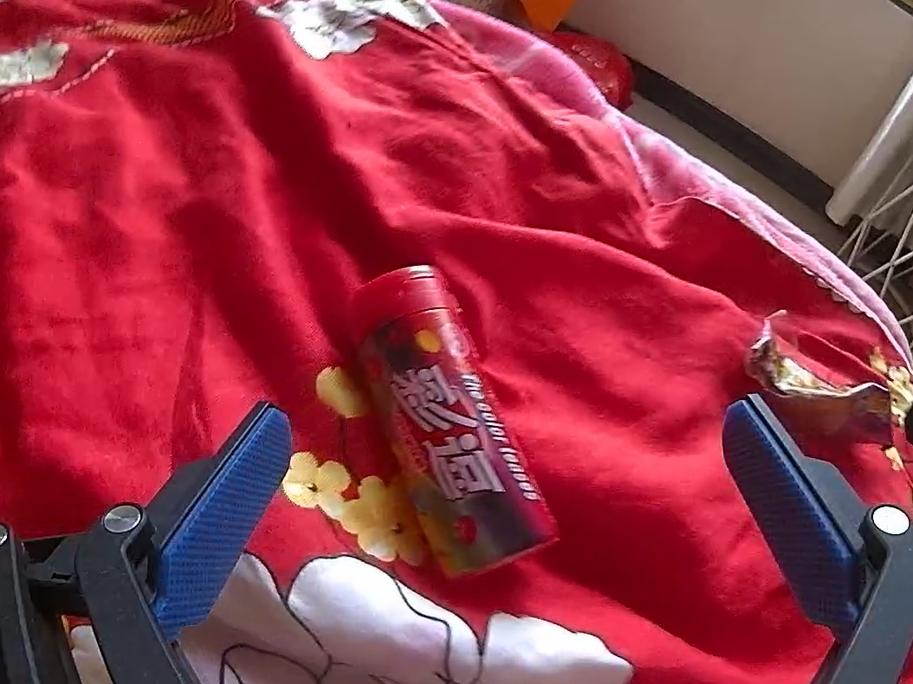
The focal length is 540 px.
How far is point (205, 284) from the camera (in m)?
0.169
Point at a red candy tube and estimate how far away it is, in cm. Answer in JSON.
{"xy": [454, 424], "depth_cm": 13.8}
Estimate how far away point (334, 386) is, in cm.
15.4
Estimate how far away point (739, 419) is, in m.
0.102
